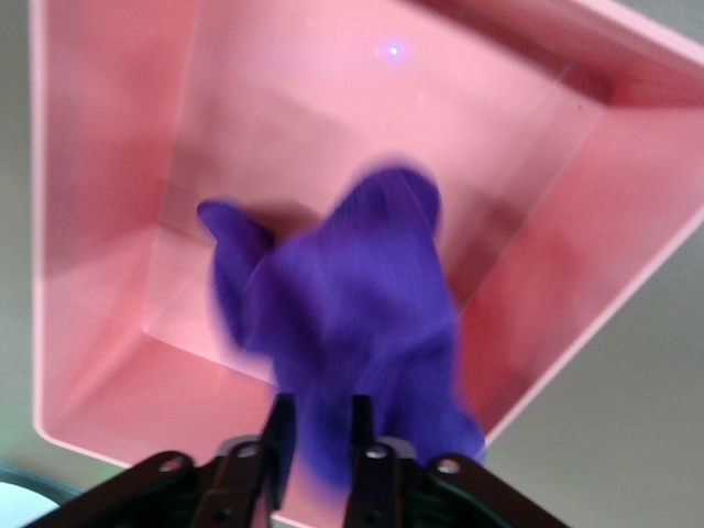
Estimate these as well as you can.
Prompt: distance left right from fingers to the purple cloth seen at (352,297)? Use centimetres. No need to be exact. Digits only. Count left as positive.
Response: -1

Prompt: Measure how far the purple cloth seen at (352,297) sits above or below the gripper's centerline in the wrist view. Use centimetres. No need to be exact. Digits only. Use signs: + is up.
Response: +5

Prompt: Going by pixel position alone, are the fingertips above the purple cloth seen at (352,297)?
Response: no

